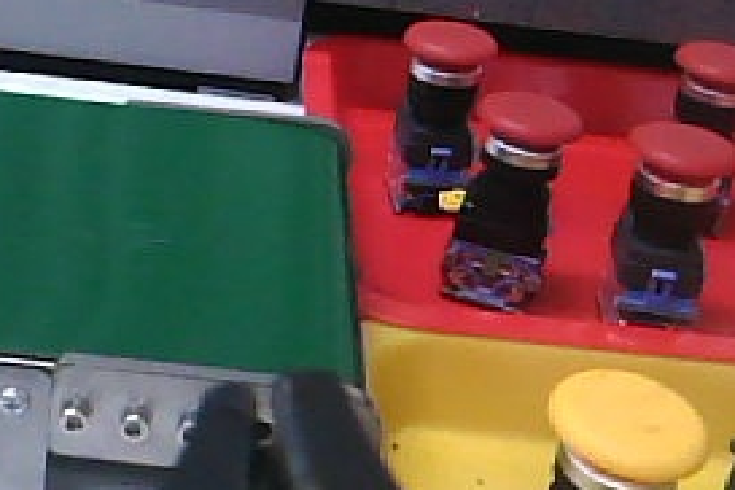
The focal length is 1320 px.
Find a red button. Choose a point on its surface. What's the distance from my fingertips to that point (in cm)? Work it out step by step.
Where the fingertips would meet: pixel (297, 483), depth ≈ 11.7 cm
Red button: pixel (531, 122), depth ≈ 46.8 cm
Forward = object depth - fingertip depth = 46.8 - 11.7 = 35.1 cm
Right of the fingertips ≈ 9.2 cm
Down from the fingertips ≈ -3.1 cm
Distance = sqrt(forward^2 + right^2 + down^2) = sqrt(35.1^2 + 9.2^2 + (-3.1)^2) = 36.4 cm
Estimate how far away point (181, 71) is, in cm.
66.0
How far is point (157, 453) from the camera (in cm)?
32.5
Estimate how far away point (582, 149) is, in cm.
63.7
